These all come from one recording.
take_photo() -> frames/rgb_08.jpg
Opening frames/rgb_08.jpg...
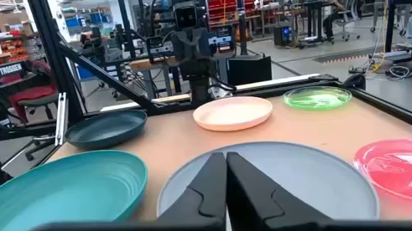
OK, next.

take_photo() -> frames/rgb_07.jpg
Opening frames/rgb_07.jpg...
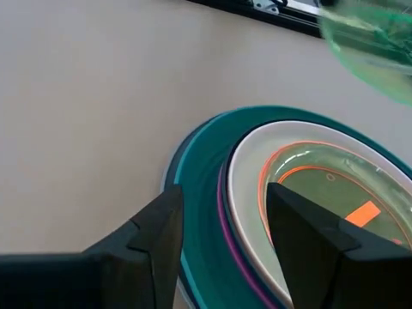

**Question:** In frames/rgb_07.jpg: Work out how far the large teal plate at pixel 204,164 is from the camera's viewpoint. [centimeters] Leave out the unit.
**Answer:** 22

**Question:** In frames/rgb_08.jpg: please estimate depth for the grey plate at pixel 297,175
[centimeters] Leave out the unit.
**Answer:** 39

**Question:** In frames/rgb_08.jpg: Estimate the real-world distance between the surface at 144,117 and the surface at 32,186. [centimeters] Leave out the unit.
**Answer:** 30

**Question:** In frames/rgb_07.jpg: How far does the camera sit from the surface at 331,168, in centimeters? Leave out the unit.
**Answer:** 25

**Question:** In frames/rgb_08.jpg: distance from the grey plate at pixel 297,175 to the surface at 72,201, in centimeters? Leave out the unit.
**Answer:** 34

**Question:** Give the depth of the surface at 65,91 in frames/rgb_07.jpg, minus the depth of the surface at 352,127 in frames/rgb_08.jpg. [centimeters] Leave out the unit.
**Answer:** -23

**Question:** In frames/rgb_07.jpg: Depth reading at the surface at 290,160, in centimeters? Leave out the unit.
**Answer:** 24

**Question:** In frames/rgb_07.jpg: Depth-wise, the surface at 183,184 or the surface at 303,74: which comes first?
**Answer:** surface at 183,184

